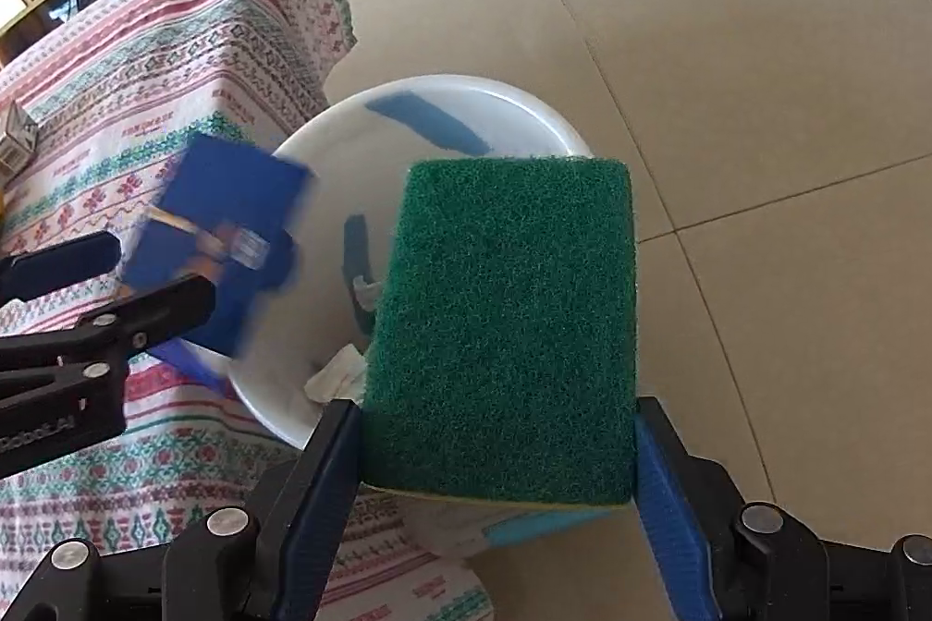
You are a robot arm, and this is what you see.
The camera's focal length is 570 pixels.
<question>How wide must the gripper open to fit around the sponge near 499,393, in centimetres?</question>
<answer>Around 5.9 centimetres, I'd say.</answer>
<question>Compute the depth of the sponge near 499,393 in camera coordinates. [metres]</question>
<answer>It's roughly 0.118 metres from the lens.</answer>
